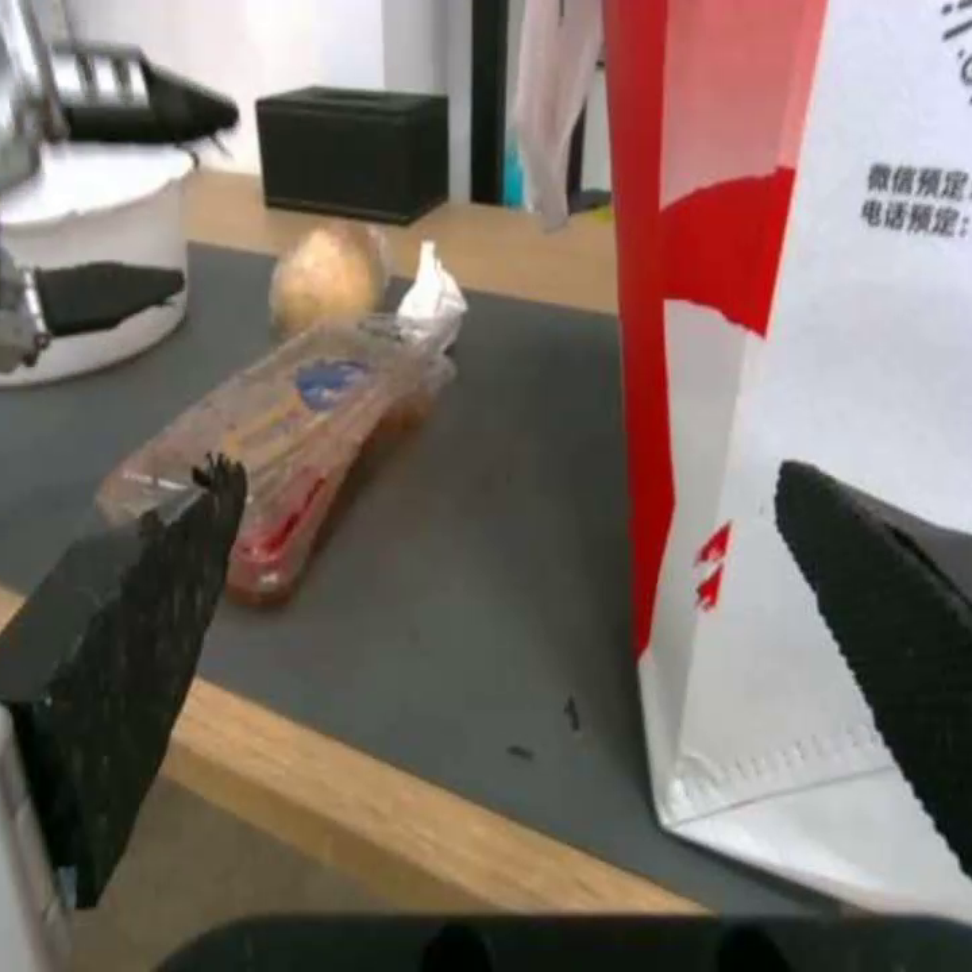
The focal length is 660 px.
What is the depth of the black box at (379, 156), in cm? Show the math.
Actual size: about 22.3 cm
Opposite edges: (261, 147), (447, 162)
Size in the image = sqrt((447 - 261)^2 + (162 - 147)^2) = 187 px
Depth = focal length * actual size / size in the image = 660 * 22.3 / 187 = 78.7 cm
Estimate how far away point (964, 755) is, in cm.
8.0
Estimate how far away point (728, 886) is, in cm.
22.4
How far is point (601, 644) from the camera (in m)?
0.298
